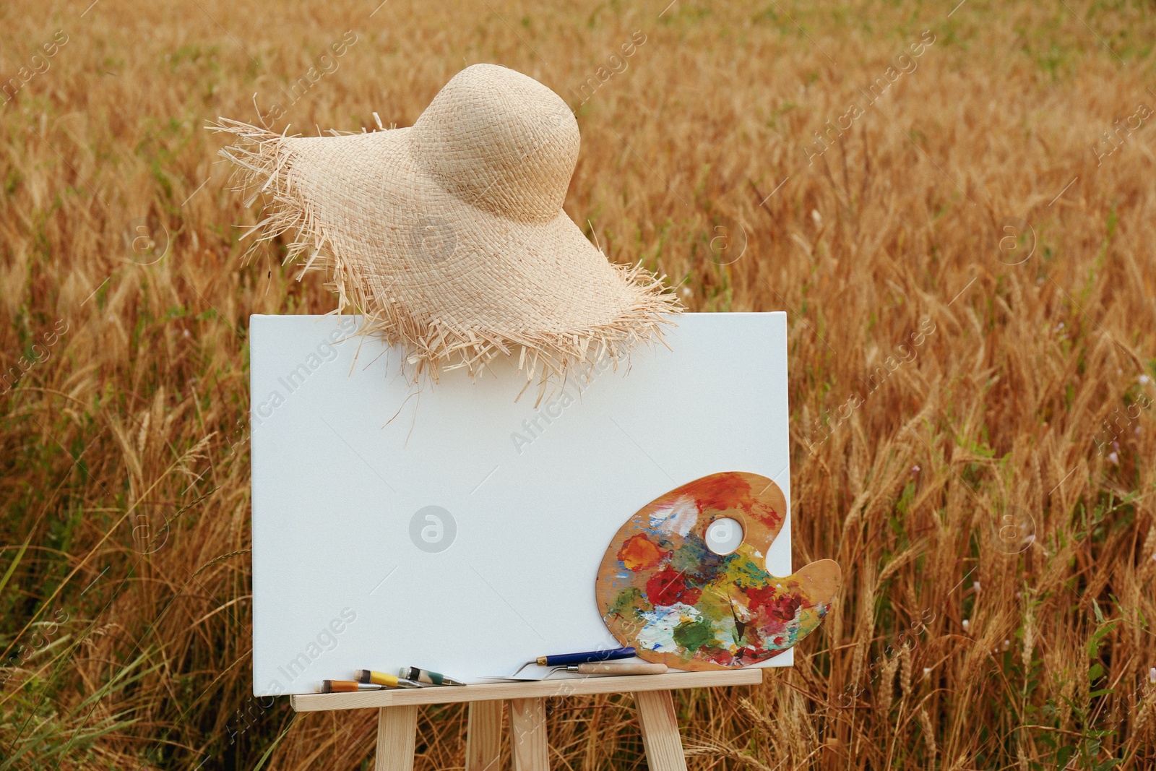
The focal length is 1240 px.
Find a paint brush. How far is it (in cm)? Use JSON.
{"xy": [598, 672], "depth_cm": 160.8}
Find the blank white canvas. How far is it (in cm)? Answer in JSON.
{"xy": [485, 483], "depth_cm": 161.4}
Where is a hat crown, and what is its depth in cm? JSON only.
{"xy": [500, 142], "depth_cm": 153.4}
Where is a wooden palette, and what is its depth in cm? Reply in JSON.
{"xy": [709, 583], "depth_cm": 167.2}
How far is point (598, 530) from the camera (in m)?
1.648
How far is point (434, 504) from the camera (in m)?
1.605
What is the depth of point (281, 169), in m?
1.527
